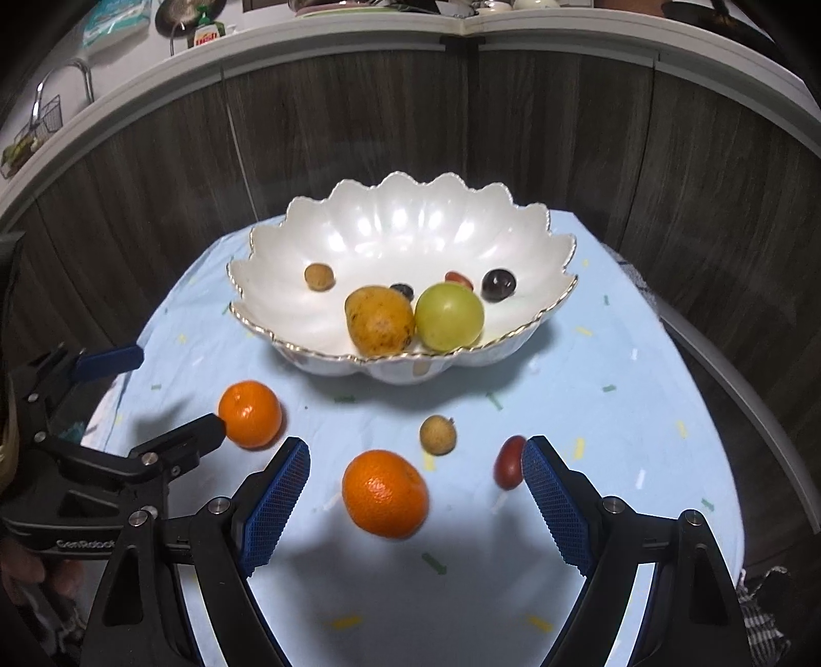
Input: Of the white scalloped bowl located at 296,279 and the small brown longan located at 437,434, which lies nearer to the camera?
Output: the small brown longan
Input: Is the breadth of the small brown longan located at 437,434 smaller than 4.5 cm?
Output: yes
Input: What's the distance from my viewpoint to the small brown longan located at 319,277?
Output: around 27.3 cm
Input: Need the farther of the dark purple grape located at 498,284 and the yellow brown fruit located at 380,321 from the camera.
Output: the dark purple grape
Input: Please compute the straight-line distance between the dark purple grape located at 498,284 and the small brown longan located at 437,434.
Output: around 13.6 cm
